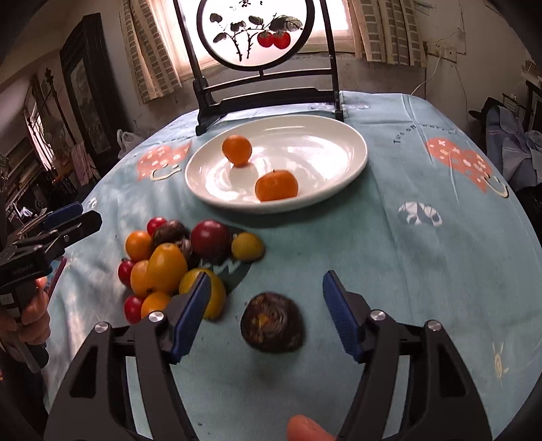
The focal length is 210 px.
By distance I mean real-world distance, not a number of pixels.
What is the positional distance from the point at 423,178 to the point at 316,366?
237mm

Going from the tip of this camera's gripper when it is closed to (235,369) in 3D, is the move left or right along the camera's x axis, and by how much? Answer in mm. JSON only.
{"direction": "left", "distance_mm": 25}

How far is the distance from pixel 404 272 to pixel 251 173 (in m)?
0.22

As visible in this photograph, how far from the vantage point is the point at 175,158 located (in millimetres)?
400

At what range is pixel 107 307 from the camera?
6.94 inches

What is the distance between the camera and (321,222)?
0.21 m

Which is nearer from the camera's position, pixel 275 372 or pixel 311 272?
pixel 275 372

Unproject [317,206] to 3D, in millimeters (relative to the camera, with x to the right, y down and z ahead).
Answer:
(54, -17, 223)

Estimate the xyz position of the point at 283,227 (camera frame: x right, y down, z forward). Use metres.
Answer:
(0.015, 0.006, 0.212)

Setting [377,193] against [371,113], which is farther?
[371,113]

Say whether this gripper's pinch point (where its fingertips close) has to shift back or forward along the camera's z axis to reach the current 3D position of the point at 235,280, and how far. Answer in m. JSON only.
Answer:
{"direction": "forward", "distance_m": 0.051}

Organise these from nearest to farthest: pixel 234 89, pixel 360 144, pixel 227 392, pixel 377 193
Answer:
pixel 227 392
pixel 377 193
pixel 360 144
pixel 234 89

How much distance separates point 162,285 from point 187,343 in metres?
0.10

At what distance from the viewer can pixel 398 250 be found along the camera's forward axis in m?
0.16

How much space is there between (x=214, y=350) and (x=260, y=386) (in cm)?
4.7

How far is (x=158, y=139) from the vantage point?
1.742 ft

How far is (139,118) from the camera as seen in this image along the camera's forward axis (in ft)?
4.11

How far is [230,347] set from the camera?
13.8 centimetres

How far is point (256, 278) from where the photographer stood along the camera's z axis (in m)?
0.18

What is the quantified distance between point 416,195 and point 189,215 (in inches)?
10.61

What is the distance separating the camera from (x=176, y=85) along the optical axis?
3.124 ft

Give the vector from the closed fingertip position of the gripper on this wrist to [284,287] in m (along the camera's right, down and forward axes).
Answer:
(0.012, 0.018, 0.037)

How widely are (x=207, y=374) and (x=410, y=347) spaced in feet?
0.46

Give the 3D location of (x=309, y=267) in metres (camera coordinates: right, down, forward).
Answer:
(0.035, 0.039, 0.174)

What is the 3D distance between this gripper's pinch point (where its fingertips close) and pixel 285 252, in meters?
0.06

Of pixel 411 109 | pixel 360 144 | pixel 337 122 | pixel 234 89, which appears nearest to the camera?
pixel 360 144

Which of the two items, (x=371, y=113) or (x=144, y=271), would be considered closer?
(x=144, y=271)
